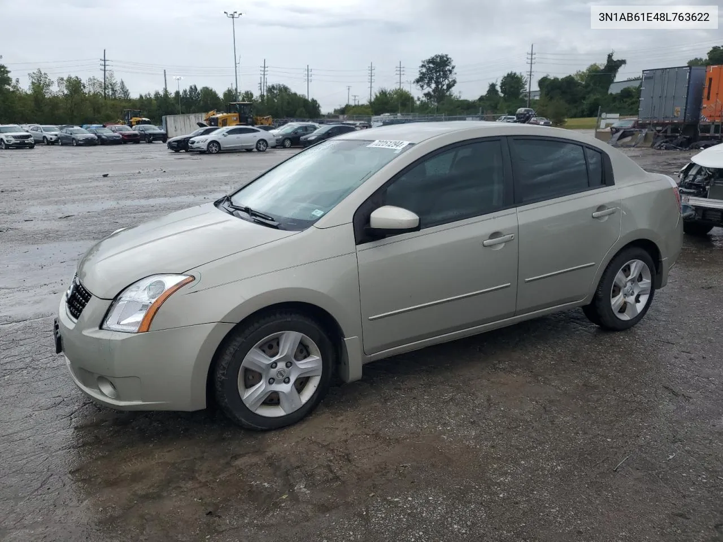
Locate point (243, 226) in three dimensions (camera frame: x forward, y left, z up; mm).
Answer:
(3797, 714, 272)

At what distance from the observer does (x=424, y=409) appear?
150 inches

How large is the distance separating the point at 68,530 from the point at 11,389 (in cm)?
171

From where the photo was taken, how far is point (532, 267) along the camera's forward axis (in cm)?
434

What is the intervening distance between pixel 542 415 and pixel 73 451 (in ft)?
8.70

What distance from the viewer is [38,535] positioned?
2695 millimetres

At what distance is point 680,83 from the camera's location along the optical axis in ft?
87.9

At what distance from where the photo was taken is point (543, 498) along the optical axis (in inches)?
116

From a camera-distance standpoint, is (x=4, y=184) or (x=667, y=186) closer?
(x=667, y=186)

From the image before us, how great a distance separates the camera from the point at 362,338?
373cm

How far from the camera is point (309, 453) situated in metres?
3.34

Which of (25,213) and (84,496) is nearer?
(84,496)

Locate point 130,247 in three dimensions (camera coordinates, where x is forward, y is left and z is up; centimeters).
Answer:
(376, 139, 14)

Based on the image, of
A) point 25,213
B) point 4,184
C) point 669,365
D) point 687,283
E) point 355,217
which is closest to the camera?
point 355,217

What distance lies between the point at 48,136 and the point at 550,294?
165 ft

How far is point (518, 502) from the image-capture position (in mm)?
2914

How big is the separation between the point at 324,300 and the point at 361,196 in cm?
69

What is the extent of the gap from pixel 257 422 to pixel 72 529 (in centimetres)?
105

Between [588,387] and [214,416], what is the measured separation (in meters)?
2.39

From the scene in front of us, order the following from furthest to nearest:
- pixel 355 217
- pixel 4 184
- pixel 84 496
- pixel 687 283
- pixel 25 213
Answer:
pixel 4 184
pixel 25 213
pixel 687 283
pixel 355 217
pixel 84 496

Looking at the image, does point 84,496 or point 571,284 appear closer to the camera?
point 84,496

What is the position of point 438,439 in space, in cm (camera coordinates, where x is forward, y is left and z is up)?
(346, -42, -93)

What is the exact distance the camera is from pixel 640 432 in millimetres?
3521
